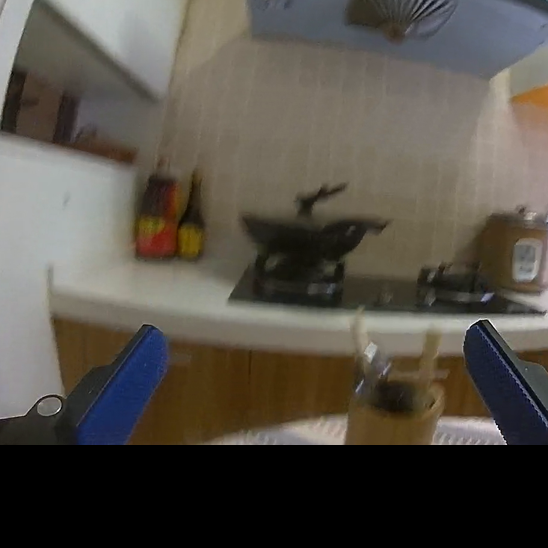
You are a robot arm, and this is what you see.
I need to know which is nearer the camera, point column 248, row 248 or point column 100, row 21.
point column 100, row 21
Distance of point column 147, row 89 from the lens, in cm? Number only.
103.9
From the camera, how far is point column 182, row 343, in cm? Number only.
61.9
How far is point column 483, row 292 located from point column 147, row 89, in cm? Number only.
113.7
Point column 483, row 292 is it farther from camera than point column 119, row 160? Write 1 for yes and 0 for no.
0
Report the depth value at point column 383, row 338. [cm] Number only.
60.3
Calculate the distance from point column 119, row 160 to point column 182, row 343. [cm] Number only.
67.8
